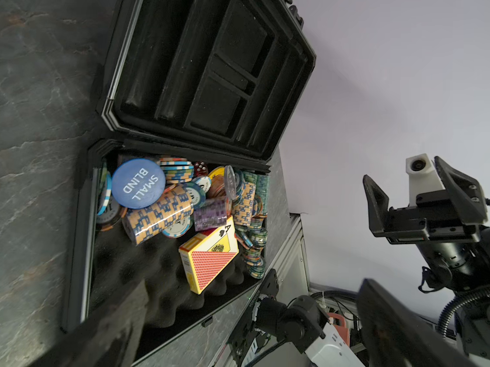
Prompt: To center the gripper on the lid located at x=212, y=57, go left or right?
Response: In this image, the lid located at x=212, y=57 sits on the gripper's left.

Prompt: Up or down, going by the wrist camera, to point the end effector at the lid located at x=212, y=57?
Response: In my own camera frame, to point at the lid located at x=212, y=57 I have to go up.

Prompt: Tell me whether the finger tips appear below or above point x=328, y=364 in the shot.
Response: The finger tips appear above point x=328, y=364 in the shot.

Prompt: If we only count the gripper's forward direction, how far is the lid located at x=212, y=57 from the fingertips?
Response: In the pointing direction, the distance still to close between the jaws and the lid located at x=212, y=57 is 24.5 centimetres.

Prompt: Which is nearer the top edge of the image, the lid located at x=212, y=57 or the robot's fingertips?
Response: The lid located at x=212, y=57 is nearer the top of the image than the robot's fingertips.

